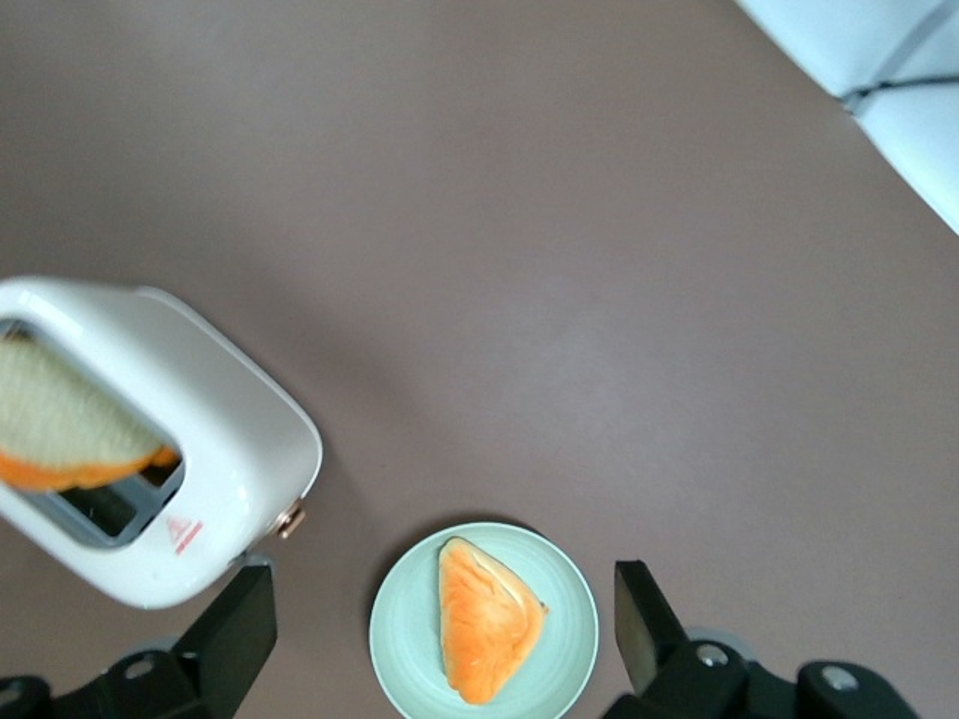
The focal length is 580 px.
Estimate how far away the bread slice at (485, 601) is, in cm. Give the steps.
Real size ≈ 9.0 cm
Edge pixels: (442, 651), (512, 572)
Size in pixels = √((512 − 442)² + (651 − 572)²) = 106 px
Depth = focal length × real size ÷ size in pixels = 580 × 9.0 ÷ 106 = 49.2 cm
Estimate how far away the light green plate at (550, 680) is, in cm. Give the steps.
Real size ≈ 20.5 cm
Edge pixels: (370, 620), (597, 620)
Size in pixels = 597 − 370 = 227 px
Depth = focal length × real size ÷ size in pixels = 580 × 20.5 ÷ 227 = 52.4 cm
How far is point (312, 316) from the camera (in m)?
0.520
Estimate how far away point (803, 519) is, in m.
0.542
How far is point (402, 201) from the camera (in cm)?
52.0
